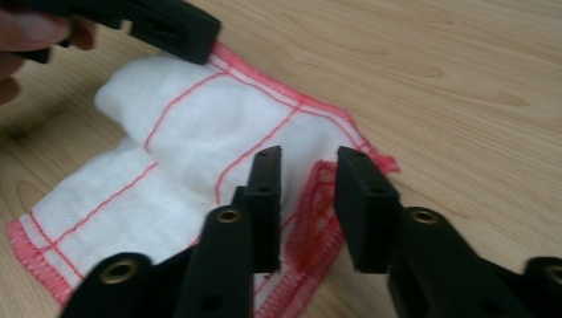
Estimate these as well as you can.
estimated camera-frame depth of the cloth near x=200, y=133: 14 cm
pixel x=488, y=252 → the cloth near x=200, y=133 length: 14 cm
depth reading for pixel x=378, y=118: 18 cm
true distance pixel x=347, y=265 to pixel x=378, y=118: 9 cm
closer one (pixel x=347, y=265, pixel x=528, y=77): Pixel x=347, y=265
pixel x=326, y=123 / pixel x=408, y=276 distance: 9 cm
